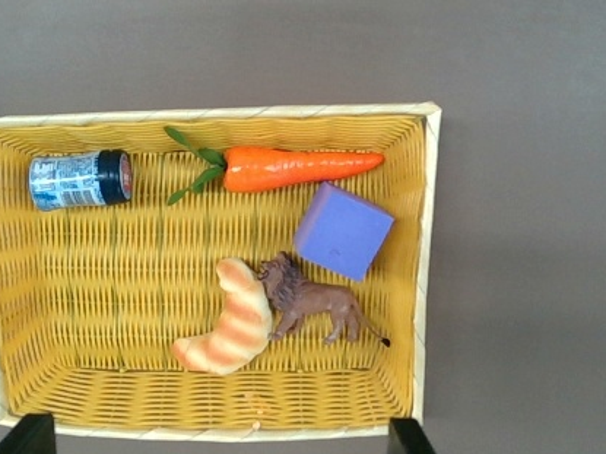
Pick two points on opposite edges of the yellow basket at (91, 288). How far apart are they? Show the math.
Actual size ≈ 28.7 cm
Edge pixels: (200, 111), (208, 440)
Size in pixels = sqrt((208 - 200)^2 + (440 - 111)^2) = 329 px
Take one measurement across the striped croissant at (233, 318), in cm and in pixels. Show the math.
Actual size ≈ 10.2 cm
Edge pixels: (205, 371), (256, 278)
Size in pixels = sqrt((256 - 205)^2 + (371 - 278)^2) = 106 px
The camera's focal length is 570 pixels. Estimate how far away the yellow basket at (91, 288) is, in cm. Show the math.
Depth = focal length * actual size / size in pixels = 570 * 28.7 / 329 = 49.7 cm
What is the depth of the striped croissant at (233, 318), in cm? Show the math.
Depth = focal length * actual size / size in pixels = 570 * 10.2 / 106 = 54.8 cm
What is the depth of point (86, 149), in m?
0.505
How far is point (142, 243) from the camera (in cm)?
53.8
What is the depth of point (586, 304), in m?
0.538
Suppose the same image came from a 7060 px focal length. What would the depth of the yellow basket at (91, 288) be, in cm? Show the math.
Depth = focal length * actual size / size in pixels = 7060 * 28.7 / 329 = 615.9 cm
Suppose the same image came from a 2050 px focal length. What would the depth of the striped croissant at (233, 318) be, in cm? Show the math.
Depth = focal length * actual size / size in pixels = 2050 * 10.2 / 106 = 197.3 cm
